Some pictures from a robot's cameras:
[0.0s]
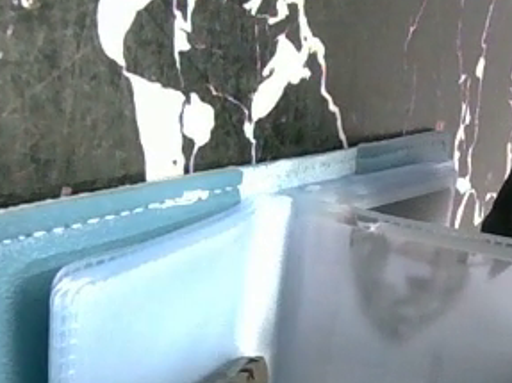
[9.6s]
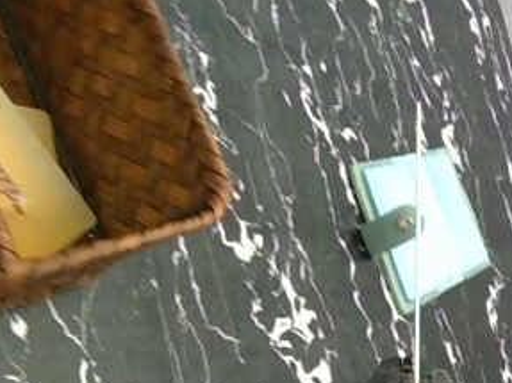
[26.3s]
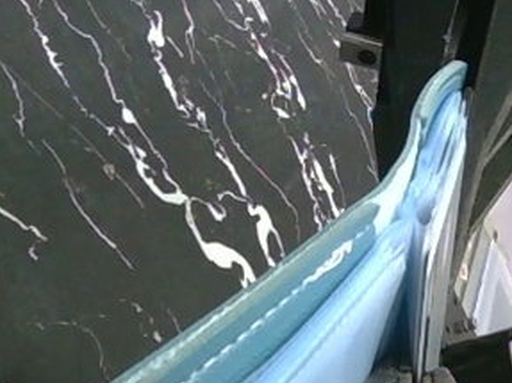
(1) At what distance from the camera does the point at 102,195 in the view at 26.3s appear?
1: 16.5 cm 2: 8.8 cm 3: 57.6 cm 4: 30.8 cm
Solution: 4
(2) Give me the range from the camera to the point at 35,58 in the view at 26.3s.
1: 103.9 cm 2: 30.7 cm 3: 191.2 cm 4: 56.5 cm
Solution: 2
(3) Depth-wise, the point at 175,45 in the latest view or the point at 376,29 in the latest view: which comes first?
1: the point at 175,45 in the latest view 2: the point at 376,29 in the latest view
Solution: 2
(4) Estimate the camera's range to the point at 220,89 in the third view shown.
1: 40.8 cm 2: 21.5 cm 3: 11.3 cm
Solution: 1
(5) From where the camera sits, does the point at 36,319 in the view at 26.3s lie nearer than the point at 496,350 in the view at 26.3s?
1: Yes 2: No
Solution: 1
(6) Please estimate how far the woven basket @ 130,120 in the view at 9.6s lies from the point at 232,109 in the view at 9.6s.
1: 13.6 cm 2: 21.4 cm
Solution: 1
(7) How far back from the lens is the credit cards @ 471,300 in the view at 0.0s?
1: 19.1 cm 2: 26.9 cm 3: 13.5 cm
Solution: 3
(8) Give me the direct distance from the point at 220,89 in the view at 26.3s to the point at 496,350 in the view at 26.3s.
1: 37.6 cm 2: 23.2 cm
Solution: 2
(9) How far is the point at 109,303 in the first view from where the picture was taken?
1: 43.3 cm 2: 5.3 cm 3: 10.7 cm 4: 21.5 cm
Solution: 3
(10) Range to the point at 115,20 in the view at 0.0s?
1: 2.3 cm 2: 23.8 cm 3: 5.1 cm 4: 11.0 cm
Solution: 4
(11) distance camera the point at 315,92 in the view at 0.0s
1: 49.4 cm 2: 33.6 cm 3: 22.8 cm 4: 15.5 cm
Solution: 4
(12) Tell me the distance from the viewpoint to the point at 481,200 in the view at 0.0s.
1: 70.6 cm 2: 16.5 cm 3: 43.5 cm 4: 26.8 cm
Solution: 4
